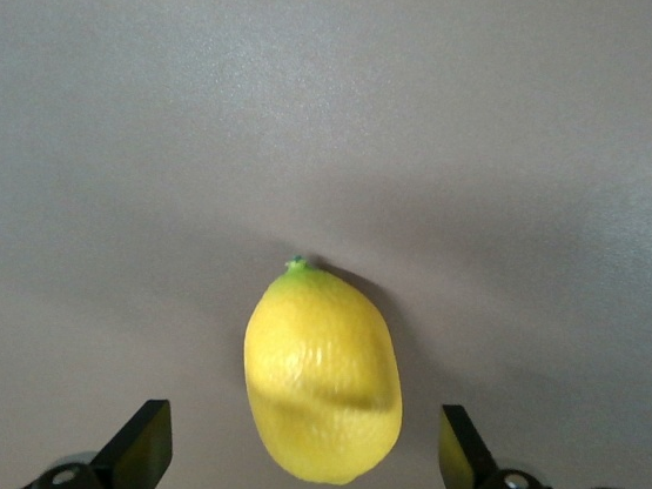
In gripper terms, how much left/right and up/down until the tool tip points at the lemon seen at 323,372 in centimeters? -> 1 centimeter right / 2 centimeters up
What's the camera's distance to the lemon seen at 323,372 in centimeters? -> 16 centimeters
